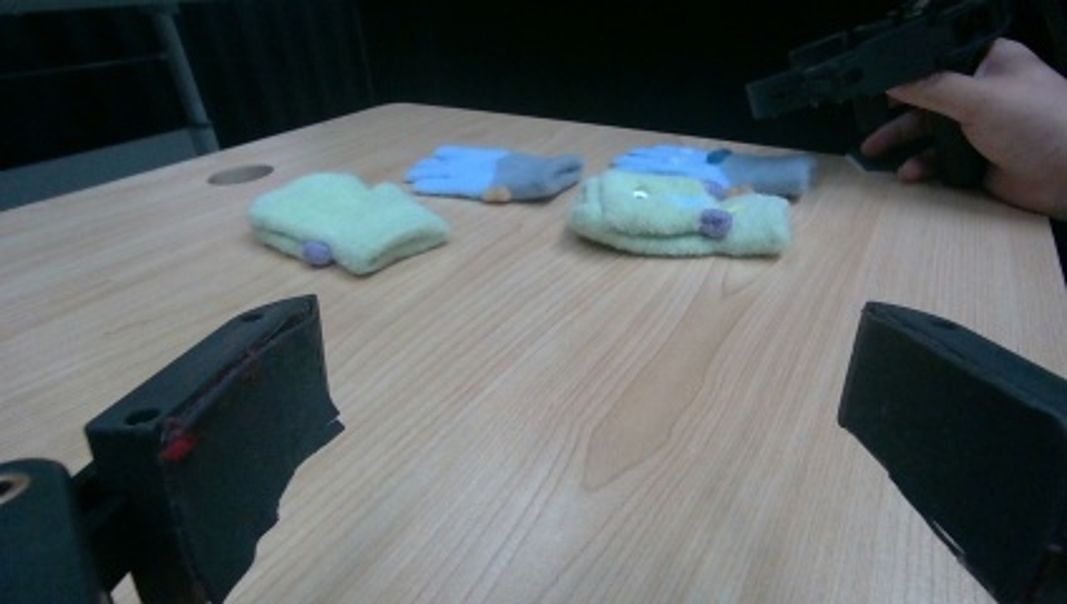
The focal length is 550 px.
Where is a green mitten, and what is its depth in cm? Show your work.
Location: (330, 220)
Edge pixels: (253, 205), (444, 241)
Span in pixels = sqrt((444 - 253)^2 + (241 - 205)^2) = 194 px
Physical span: about 11.4 cm
Depth = focal length * physical span / span in pixels = 550 * 11.4 / 194 = 32.3 cm
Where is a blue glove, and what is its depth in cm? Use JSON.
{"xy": [479, 172], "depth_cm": 38.5}
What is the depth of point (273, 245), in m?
0.31
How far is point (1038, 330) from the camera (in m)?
0.22
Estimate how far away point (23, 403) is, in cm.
20.7
